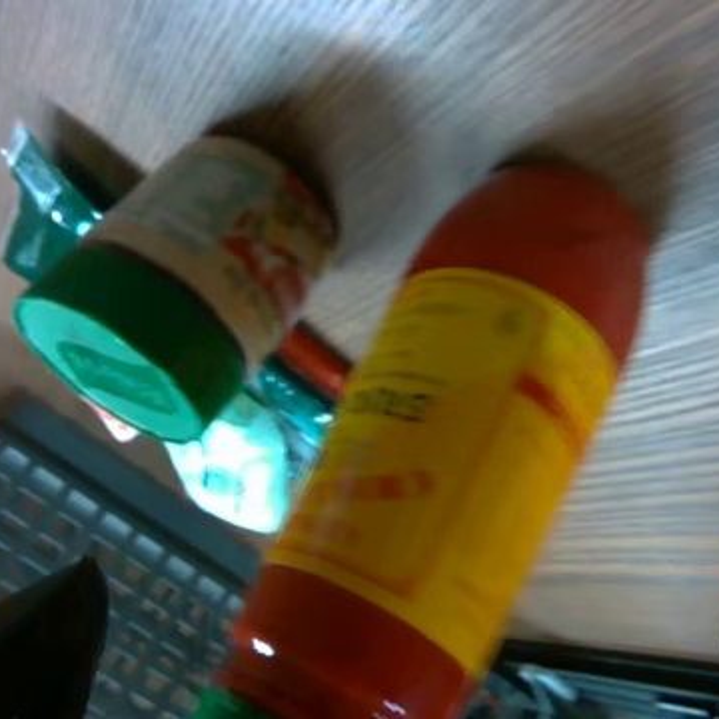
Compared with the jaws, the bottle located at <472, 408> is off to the right.
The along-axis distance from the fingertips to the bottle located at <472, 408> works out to 0.042 m.
